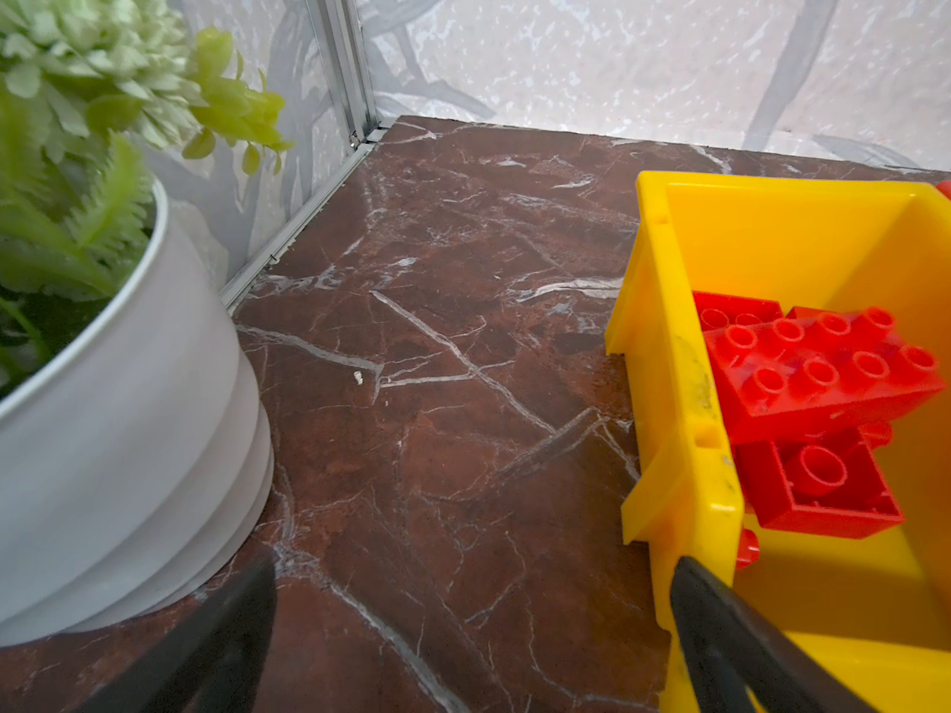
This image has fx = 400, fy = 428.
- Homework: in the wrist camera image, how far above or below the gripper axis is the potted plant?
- It's 3.3 cm up.
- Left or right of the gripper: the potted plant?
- I'd say left.
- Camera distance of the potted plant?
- 8.5 cm from the camera.
